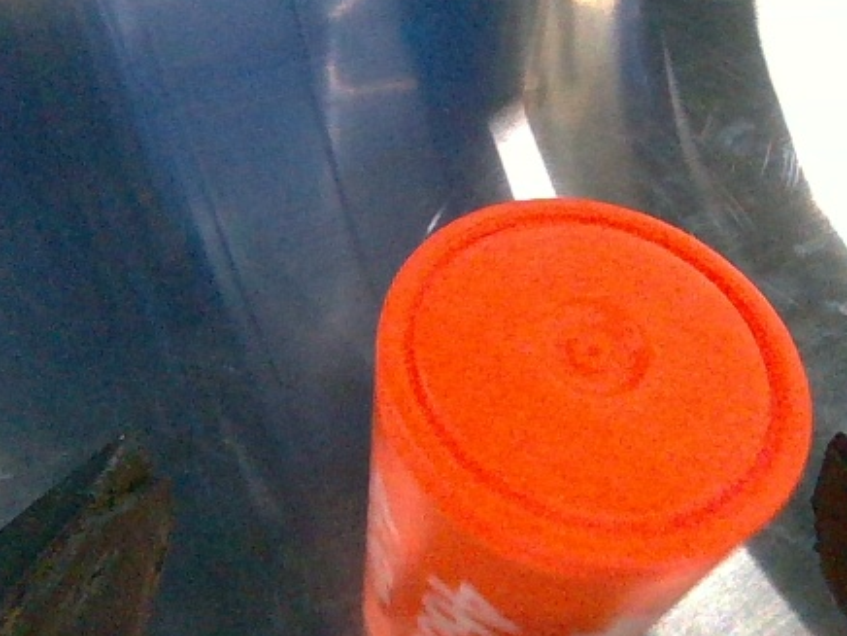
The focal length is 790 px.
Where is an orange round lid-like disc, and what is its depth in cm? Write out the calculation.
Location: (593, 386)
Edge pixels: (396, 407), (799, 360)
Size in the image = sqrt((799 - 396)^2 + (407 - 360)^2) = 406 px
Actual size ≈ 4.7 cm
Distance from the camera = focal length * actual size / size in the image = 790 * 4.7 / 406 = 9.1 cm
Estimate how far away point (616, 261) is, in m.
0.095
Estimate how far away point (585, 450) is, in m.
0.081
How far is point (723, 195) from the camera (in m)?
0.241
